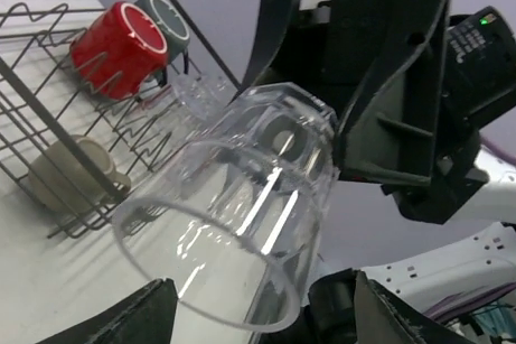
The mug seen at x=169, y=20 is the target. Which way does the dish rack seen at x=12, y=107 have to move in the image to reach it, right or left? Right.
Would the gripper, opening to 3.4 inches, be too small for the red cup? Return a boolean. True
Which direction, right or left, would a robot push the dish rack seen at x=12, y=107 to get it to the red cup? Right.
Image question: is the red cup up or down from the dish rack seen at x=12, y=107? Up.
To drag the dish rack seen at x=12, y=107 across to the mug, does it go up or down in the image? Up.
